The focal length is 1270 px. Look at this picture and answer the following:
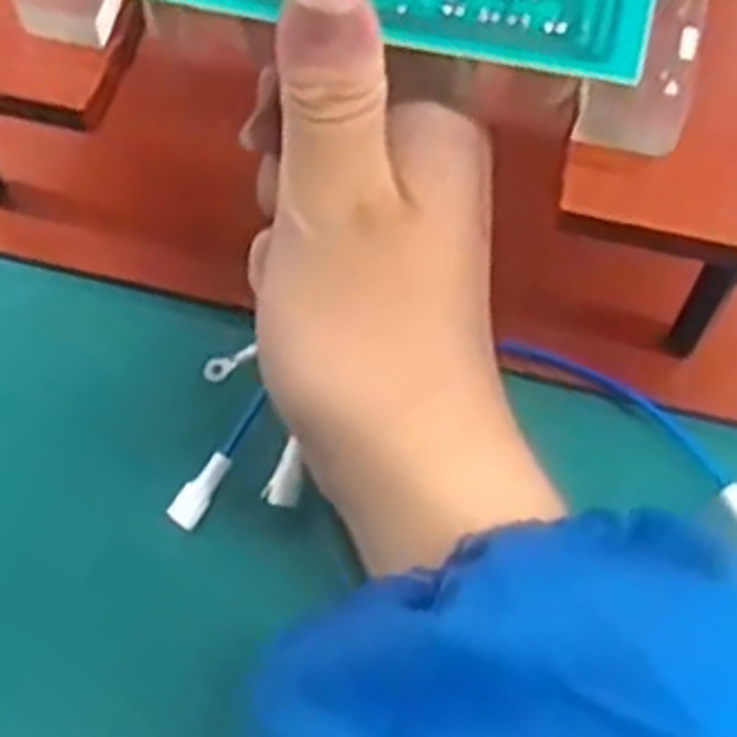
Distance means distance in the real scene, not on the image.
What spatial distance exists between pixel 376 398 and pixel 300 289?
0.097ft

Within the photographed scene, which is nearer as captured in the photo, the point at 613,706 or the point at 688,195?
the point at 613,706

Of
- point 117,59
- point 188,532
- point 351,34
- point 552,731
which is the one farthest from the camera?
point 188,532

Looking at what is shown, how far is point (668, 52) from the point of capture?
273 mm

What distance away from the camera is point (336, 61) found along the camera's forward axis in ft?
0.884

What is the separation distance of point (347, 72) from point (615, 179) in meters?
0.064

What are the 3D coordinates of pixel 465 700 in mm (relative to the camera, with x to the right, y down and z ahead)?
(18, 62, 239)

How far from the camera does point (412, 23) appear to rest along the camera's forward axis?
0.277m

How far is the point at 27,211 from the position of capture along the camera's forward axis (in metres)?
0.395

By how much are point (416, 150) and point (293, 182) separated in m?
0.029

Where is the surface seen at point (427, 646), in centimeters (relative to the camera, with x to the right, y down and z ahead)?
(1.1, 5.3, 24.5)

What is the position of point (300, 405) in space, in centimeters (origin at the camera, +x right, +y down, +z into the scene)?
(-1.5, 0.8, 28.2)

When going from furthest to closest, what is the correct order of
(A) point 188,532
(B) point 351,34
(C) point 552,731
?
(A) point 188,532
(B) point 351,34
(C) point 552,731

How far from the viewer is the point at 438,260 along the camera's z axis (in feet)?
0.923

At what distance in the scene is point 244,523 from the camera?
34.7 centimetres

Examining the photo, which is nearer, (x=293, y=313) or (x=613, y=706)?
(x=613, y=706)

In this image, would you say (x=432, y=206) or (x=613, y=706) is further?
(x=432, y=206)

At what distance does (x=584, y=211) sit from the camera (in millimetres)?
281

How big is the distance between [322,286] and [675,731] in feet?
0.377

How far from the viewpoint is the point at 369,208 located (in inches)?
10.93

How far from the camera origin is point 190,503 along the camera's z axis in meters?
0.348

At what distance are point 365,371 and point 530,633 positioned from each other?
0.069 m

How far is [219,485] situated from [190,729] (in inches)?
2.56
